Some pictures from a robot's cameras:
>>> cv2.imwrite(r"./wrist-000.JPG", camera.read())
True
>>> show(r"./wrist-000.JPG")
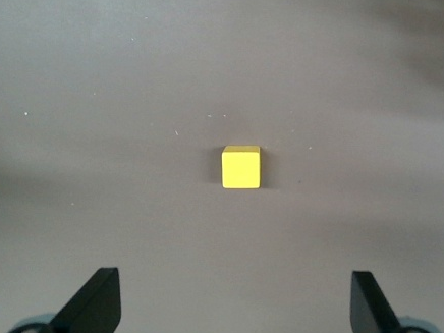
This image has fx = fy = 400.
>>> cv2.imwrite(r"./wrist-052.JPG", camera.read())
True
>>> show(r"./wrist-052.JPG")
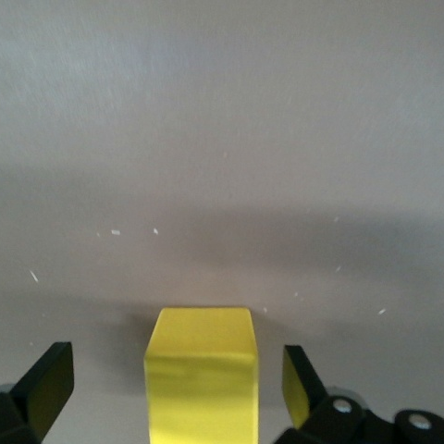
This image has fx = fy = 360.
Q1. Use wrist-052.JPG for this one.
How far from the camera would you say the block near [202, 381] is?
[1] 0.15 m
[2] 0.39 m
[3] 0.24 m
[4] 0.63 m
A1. 1

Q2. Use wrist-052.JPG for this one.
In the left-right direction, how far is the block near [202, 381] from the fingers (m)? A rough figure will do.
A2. right by 0.01 m

